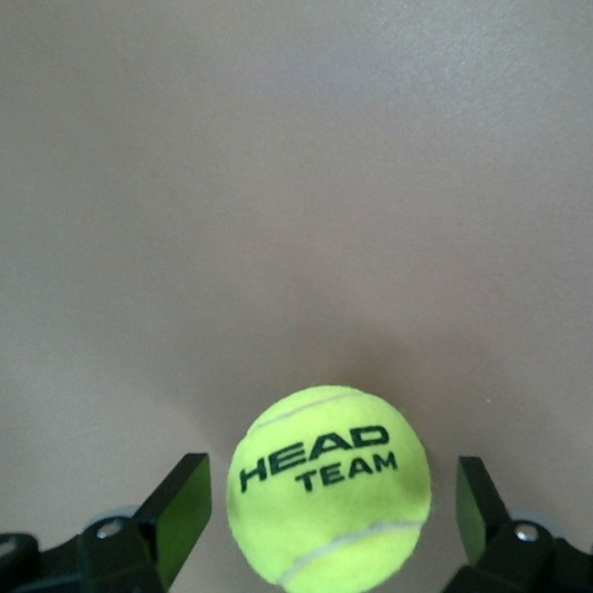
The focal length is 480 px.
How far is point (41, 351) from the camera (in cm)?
20.1
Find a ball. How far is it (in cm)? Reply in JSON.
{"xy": [329, 497], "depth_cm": 12.5}
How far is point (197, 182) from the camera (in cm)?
18.2
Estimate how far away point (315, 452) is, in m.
0.13
